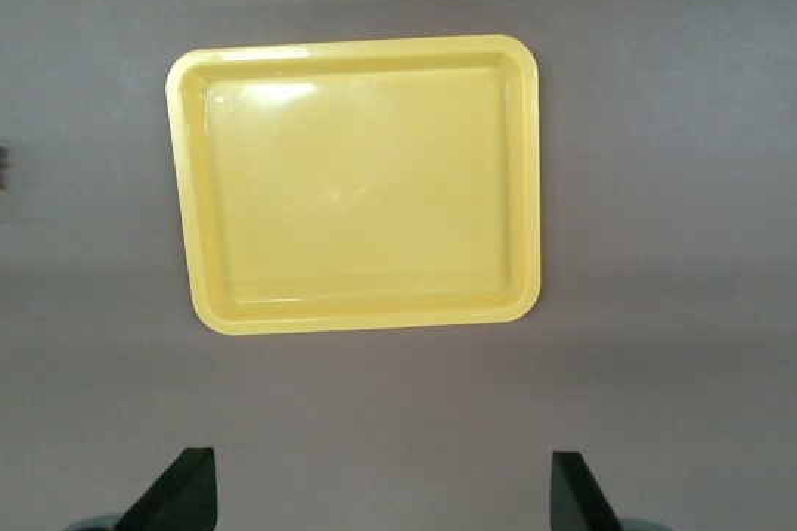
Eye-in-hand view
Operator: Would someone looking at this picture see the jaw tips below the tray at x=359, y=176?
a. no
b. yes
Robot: b. yes
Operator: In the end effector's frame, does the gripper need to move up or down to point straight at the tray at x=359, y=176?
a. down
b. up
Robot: b. up
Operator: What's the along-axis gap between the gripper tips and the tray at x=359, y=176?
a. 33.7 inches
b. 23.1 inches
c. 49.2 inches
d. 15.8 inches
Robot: d. 15.8 inches
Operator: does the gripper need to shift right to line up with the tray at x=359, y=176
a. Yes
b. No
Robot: b. No
